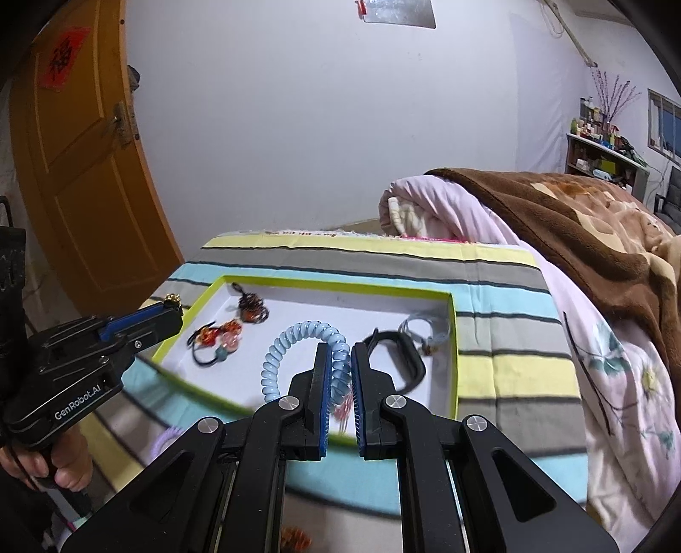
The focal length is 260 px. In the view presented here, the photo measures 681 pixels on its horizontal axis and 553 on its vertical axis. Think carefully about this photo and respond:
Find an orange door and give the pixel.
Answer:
(76,169)

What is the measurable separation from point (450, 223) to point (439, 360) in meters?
0.381

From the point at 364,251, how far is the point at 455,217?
10.00 inches

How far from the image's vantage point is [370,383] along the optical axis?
91 mm

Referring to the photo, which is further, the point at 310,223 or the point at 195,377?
the point at 310,223

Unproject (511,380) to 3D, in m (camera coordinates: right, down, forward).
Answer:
(0.152, 0.084, 0.182)

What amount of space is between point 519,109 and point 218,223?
1.981m

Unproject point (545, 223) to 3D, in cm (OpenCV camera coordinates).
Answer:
(44.3, -13.2, 42.1)

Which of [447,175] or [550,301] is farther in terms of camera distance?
[447,175]

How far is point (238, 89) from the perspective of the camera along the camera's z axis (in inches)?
34.63

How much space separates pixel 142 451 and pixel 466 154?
1.711m

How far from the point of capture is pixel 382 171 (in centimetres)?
125.9

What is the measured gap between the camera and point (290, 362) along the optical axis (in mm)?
239

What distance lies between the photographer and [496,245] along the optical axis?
1.127 ft

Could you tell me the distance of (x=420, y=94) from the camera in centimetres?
102.0

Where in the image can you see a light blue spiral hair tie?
(297, 345)

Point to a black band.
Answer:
[400, 355]

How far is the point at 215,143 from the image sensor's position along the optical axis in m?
1.017

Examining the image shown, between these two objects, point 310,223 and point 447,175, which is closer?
point 447,175

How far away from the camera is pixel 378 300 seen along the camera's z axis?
27.2 centimetres
